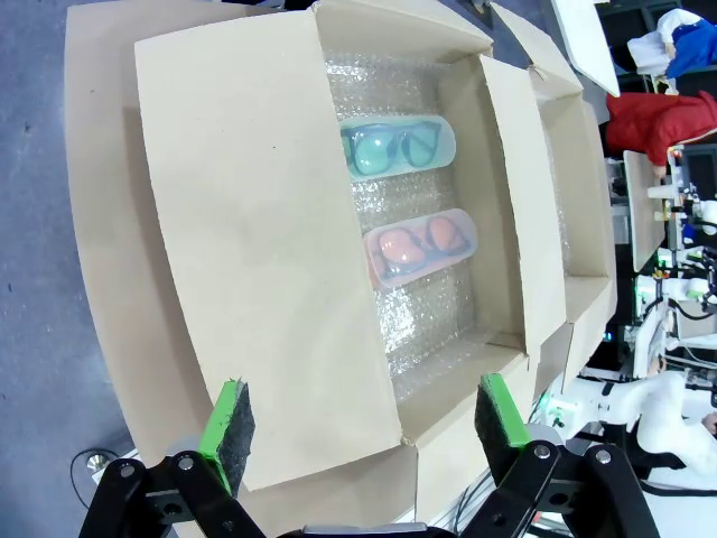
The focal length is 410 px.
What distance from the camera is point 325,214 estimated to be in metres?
0.267

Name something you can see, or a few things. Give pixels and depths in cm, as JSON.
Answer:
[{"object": "pale pink case", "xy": [420, 248], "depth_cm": 40.0}, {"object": "mint-green case", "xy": [398, 147], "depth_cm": 37.3}]

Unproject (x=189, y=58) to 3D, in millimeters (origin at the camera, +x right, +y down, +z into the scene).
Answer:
(-111, -143, 226)

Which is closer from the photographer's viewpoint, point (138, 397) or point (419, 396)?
point (138, 397)

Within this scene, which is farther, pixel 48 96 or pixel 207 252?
pixel 48 96

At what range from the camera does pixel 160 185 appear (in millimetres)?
224

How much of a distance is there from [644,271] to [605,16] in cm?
283.0

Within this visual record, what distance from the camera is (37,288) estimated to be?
2.675 feet

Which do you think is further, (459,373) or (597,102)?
(597,102)

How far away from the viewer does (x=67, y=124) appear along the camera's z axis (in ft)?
0.760

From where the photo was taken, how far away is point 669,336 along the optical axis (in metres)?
2.389

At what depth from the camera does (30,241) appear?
2.633 feet

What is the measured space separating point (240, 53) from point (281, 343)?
0.197m

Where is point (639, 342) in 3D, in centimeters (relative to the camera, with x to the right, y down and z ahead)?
(151.9, 36.2, 180.6)

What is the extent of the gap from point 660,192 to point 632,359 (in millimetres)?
1082

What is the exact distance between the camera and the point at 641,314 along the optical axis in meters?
1.827

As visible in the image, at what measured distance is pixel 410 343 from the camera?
0.452 meters

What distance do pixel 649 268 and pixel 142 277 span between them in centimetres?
254.3
